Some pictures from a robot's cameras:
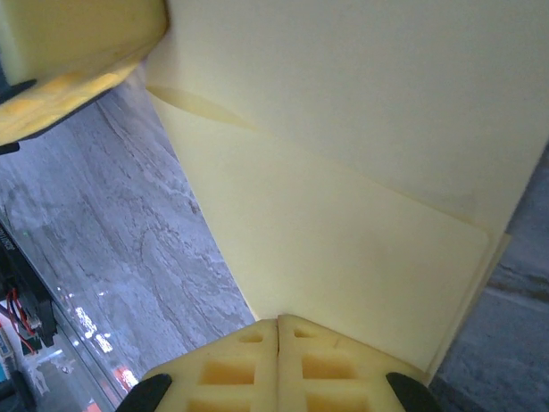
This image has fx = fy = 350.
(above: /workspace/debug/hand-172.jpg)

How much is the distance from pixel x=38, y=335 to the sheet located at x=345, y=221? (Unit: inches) 14.9
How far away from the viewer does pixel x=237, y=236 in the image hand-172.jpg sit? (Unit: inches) 3.8
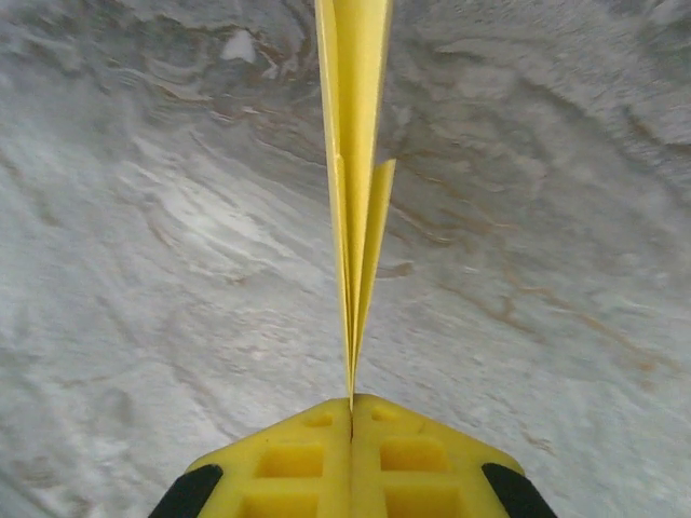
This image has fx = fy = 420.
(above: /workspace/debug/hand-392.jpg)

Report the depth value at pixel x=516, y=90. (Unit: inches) 7.0
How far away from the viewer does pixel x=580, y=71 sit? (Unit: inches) 6.6
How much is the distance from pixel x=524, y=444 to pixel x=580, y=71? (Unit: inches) 6.0
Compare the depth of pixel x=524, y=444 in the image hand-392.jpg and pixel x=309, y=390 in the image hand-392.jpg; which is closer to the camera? pixel x=524, y=444 in the image hand-392.jpg
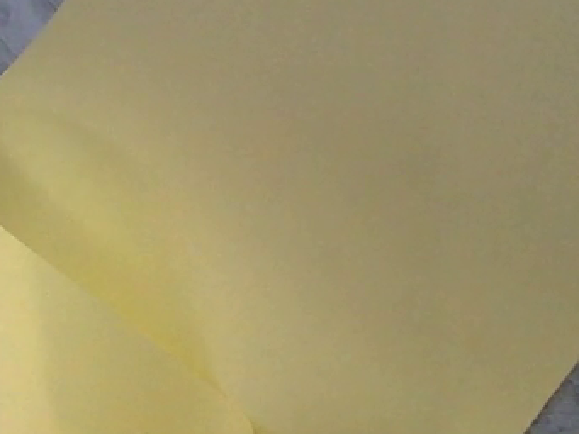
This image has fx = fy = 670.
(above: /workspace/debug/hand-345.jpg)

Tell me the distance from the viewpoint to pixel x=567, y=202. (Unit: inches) 3.3
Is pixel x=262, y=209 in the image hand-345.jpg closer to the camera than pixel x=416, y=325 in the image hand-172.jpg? No.
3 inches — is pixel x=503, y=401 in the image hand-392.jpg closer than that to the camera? No.
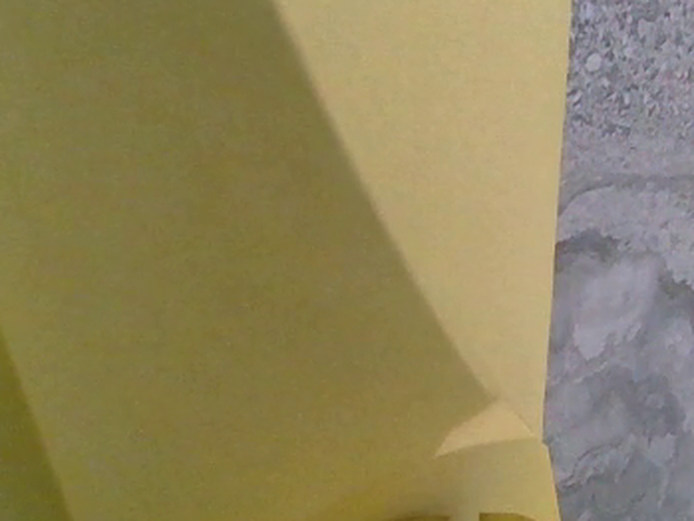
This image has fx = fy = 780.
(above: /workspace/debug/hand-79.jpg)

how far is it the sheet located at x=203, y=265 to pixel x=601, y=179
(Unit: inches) 2.5
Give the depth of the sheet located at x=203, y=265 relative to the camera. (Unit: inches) 2.5
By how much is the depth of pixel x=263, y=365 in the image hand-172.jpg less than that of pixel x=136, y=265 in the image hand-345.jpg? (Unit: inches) 1.5
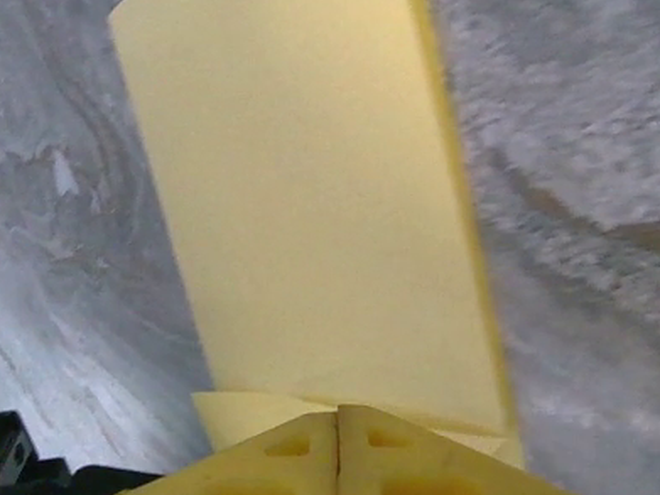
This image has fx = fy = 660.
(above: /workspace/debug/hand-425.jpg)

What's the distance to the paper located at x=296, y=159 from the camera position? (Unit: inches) 5.4
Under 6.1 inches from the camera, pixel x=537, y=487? Yes.
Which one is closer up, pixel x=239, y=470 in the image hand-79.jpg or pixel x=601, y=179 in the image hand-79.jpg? pixel x=239, y=470 in the image hand-79.jpg
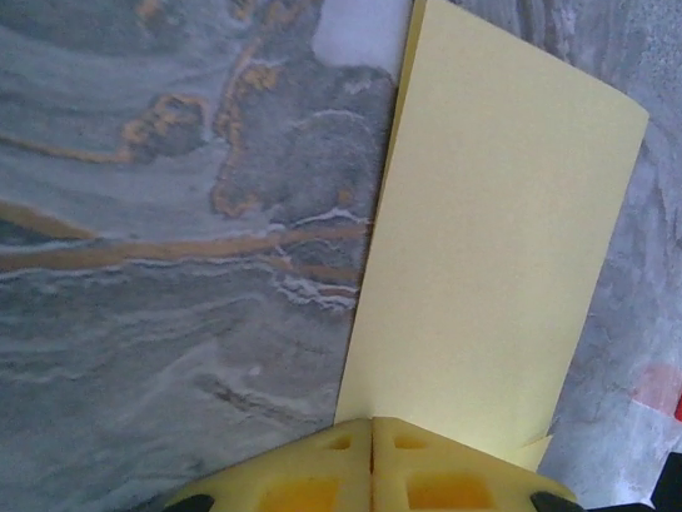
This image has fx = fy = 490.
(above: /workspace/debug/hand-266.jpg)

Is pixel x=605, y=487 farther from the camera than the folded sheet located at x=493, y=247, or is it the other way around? pixel x=605, y=487
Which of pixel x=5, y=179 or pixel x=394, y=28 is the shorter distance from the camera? pixel x=5, y=179
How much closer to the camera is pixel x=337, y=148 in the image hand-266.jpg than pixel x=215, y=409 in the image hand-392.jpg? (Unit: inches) 5.9
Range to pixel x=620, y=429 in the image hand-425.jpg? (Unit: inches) 3.8
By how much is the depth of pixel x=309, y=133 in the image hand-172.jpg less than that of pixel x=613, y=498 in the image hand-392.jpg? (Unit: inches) 3.3
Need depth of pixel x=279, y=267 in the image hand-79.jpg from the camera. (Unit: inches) 2.7
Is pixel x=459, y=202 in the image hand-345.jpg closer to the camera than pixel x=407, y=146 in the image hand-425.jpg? Yes.
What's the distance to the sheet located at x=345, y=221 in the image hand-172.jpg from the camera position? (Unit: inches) 2.8
